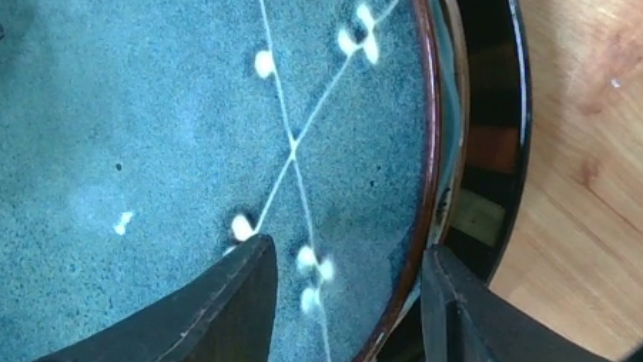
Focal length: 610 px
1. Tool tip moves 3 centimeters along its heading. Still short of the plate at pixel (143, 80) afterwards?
yes
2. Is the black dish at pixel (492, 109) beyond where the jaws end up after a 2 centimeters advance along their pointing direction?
yes
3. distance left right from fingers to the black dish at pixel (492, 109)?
right by 3.9 centimeters
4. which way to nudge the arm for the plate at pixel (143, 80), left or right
left
